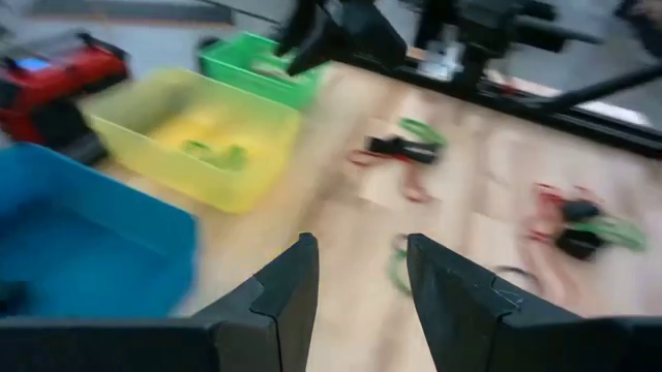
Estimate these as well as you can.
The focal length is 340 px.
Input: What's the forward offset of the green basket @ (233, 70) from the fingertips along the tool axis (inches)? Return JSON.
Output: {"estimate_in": 14.9}
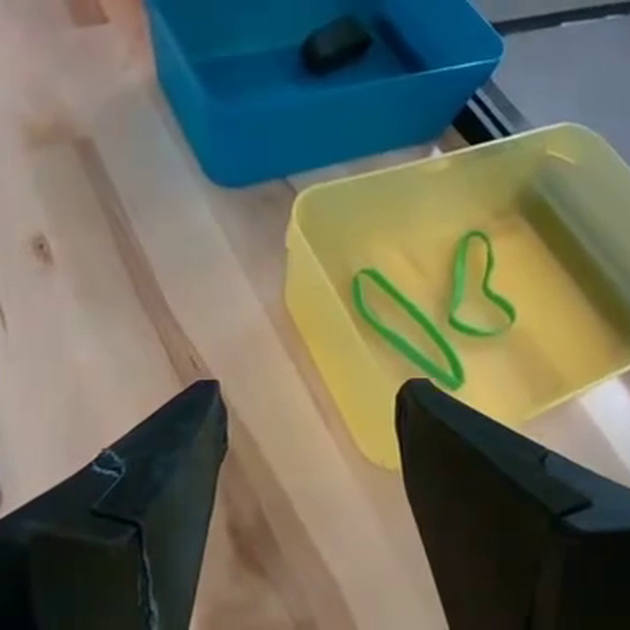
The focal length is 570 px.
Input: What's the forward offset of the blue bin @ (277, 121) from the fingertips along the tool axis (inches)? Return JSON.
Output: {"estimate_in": 8.2}
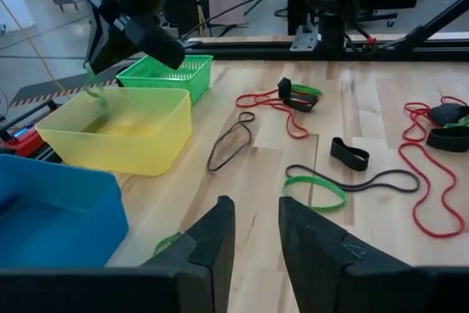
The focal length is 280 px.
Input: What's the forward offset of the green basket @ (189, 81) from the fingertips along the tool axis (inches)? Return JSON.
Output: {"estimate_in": 15.5}
